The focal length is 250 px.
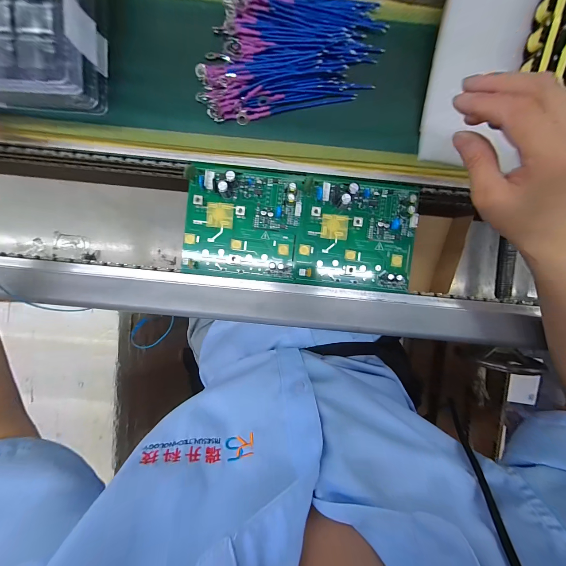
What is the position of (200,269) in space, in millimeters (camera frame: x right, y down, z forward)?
(-94, -15, 285)

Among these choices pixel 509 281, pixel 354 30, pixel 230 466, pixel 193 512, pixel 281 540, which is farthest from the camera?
pixel 509 281

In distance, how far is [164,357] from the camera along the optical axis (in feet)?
2.173

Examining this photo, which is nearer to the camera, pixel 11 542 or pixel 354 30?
pixel 11 542

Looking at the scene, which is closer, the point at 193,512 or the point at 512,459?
the point at 193,512

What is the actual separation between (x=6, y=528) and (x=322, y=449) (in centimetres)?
20.3

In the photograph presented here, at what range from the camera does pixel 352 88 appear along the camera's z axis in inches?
10.84

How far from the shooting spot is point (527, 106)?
15.9 cm

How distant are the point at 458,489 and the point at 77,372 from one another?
0.656 metres

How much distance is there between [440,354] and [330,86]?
1.894 ft

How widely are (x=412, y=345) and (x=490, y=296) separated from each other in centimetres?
36.1

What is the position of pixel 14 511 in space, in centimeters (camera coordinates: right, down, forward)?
(-17.5, 14.9, 16.3)

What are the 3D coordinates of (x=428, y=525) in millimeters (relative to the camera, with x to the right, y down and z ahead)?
(73, 122, 126)

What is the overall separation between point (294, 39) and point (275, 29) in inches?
0.86

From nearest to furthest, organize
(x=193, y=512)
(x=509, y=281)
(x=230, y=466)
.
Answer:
(x=193, y=512)
(x=230, y=466)
(x=509, y=281)

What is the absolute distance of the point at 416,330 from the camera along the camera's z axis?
28.1 cm

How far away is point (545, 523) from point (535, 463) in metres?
0.054

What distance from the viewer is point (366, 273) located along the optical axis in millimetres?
288

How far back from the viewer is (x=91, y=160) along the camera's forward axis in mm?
290

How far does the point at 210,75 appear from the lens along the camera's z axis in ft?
0.872

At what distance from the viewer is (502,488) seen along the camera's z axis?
192mm

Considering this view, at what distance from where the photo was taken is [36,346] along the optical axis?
0.525m

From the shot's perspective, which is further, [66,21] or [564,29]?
[564,29]
